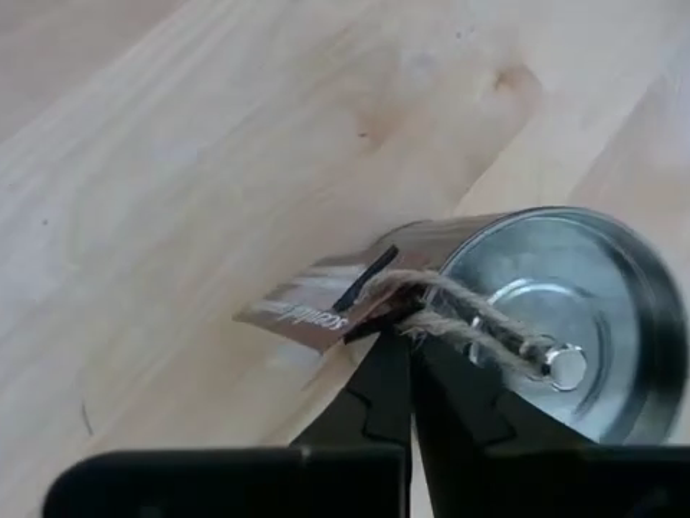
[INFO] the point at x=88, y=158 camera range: 17 cm
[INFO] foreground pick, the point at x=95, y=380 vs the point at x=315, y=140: The point at x=95, y=380
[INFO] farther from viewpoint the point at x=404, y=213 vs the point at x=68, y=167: The point at x=404, y=213
